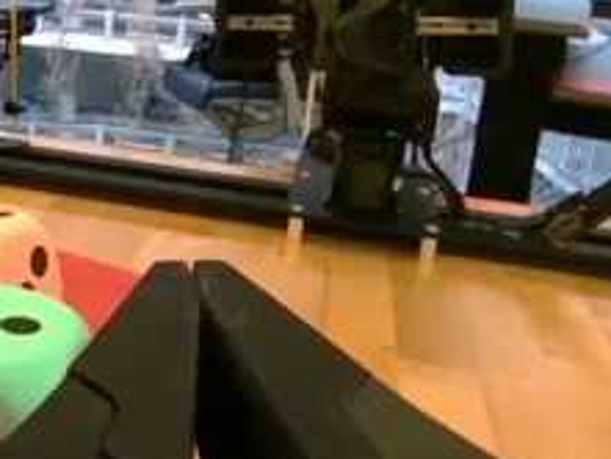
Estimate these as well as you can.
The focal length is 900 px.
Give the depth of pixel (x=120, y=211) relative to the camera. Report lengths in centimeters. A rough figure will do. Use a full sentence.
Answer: From where the picture was taken, pixel (x=120, y=211) is about 71 cm away.
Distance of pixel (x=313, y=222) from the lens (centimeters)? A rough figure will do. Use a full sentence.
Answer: The depth of pixel (x=313, y=222) is 72 cm.
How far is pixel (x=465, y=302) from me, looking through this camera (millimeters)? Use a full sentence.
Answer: Pixel (x=465, y=302) has a depth from the camera of 644 mm.
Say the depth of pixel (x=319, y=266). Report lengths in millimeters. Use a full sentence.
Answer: Pixel (x=319, y=266) is at a depth of 665 mm.
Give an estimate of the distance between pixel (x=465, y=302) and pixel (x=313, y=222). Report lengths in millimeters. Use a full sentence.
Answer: The real-world distance between pixel (x=465, y=302) and pixel (x=313, y=222) is approximately 138 mm.
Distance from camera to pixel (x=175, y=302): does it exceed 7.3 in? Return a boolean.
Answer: False
